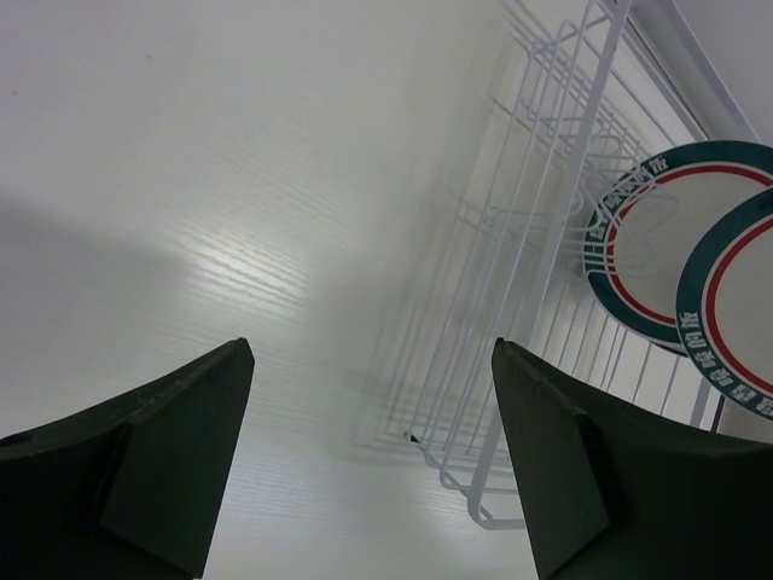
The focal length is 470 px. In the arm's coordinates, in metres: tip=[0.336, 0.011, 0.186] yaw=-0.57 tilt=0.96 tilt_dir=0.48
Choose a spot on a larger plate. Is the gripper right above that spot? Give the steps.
Larger plate: at (645, 228)
Spot straight below the gripper: (213, 302)
Error right in the picture ~ 0.407 m
Error up in the picture ~ 0.049 m
Picture right, in the arm's axes = (cos(yaw), sin(yaw)) = (cos(-0.57), sin(-0.57)) = (0.842, -0.540)
Picture up, in the arm's axes = (-sin(yaw), cos(yaw)) = (0.540, 0.842)
Move = error right * picture right + error up * picture up = 0.407 * (0.842, -0.540) + 0.049 * (0.540, 0.842) = (0.369, -0.179) m
Target = tip + move = (0.336, 0.011) + (0.369, -0.179) = (0.705, -0.168) m
Length of the move = sqrt(0.369**2 + (-0.179)**2) = 0.410 m
Lined up (within 0.02 m)? 0.410 >= 0.02, so no
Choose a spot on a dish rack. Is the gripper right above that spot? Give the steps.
Dish rack: at (557, 139)
Spot straight below the gripper: (213, 302)
Error right in the picture ~ 0.337 m
Error up in the picture ~ 0.139 m
Picture right, in the arm's axes = (cos(yaw), sin(yaw)) = (cos(-0.57), sin(-0.57)) = (0.842, -0.540)
Picture up, in the arm's axes = (-sin(yaw), cos(yaw)) = (0.540, 0.842)
Move = error right * picture right + error up * picture up = 0.337 * (0.842, -0.540) + 0.139 * (0.540, 0.842) = (0.359, -0.065) m
Target = tip + move = (0.336, 0.011) + (0.359, -0.065) = (0.695, -0.054) m
Length of the move = sqrt(0.359**2 + (-0.065)**2) = 0.365 m
Lined up (within 0.02 m)? 0.365 >= 0.02, so no
